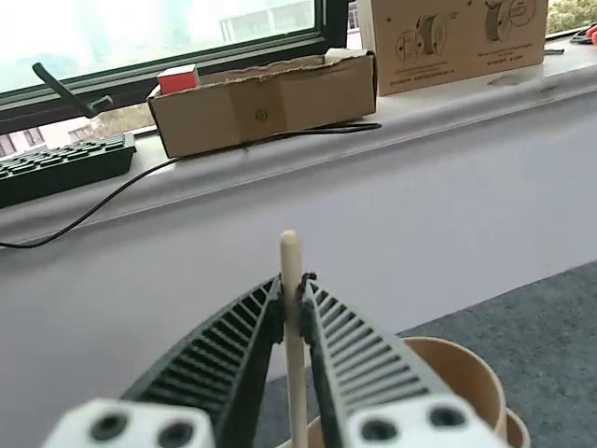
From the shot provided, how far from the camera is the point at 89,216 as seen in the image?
317mm

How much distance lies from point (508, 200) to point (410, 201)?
0.422 ft

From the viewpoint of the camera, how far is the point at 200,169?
0.34m

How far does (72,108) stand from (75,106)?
2.0cm

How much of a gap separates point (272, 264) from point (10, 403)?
0.28m

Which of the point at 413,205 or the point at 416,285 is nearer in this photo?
the point at 413,205

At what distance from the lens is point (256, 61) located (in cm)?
68.2

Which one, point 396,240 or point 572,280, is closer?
point 396,240

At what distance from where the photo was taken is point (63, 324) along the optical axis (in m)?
0.39

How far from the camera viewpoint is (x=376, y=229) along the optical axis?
450 millimetres

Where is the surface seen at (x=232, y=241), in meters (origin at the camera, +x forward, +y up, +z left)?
(0.408, -0.018, 0.063)

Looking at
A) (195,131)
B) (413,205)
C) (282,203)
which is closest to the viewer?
(195,131)

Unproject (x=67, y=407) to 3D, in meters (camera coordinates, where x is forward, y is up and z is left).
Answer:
(0.422, -0.184, 0.230)

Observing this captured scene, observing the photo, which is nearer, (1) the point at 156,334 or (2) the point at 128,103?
(1) the point at 156,334

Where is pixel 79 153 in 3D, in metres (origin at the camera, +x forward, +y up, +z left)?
(0.342, 0.056, 0.176)

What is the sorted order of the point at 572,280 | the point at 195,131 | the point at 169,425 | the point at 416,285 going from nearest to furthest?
the point at 169,425
the point at 195,131
the point at 416,285
the point at 572,280

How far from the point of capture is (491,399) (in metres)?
0.20

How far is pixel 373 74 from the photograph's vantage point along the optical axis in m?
0.35

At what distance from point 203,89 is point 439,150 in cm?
24.5

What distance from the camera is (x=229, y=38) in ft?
2.24

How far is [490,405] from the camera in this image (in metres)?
0.20

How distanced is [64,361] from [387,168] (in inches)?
14.37

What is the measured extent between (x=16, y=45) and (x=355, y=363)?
0.71m
